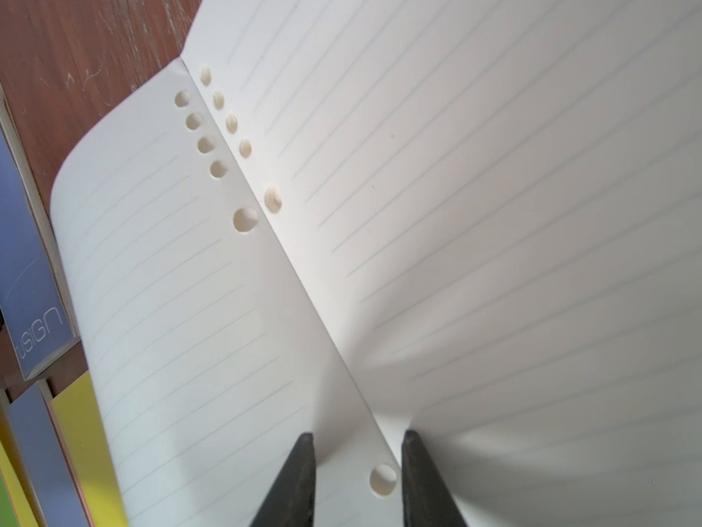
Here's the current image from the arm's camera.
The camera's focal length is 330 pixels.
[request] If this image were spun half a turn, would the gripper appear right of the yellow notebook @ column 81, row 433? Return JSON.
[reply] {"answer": "no"}
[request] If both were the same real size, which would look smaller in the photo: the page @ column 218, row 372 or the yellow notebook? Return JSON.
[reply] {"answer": "the yellow notebook"}
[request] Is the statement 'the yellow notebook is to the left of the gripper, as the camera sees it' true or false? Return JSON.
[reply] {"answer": "true"}
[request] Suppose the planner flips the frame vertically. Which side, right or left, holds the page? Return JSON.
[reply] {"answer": "left"}
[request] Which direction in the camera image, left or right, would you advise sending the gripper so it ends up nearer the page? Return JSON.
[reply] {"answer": "left"}
